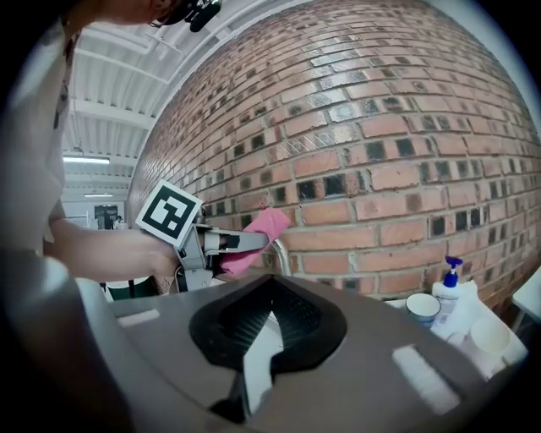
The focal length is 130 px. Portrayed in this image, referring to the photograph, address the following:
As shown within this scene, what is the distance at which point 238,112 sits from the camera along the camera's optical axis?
1.315 ft

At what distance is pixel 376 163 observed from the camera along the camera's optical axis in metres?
0.223

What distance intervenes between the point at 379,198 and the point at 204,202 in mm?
582

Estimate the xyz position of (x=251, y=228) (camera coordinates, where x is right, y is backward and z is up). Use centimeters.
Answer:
(-3.8, -22.9, -2.8)

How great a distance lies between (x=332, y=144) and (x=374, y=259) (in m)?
0.283

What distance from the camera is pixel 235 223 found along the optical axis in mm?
421

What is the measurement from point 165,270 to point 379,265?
0.396 meters

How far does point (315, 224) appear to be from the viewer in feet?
0.974

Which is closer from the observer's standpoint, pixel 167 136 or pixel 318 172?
pixel 318 172

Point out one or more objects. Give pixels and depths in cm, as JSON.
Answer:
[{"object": "faucet", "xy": [284, 258], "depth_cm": 25.5}, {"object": "cloth", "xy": [264, 231], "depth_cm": 22.5}]

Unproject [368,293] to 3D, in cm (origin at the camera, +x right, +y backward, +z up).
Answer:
(23.4, -23.4, -19.5)

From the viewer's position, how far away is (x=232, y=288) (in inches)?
3.10

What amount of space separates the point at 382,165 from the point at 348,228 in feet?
0.529

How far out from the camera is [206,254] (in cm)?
16.2

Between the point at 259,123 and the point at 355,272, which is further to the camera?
the point at 259,123

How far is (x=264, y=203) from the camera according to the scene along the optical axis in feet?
1.190

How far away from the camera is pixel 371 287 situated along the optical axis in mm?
232

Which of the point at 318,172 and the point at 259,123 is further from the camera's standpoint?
the point at 259,123
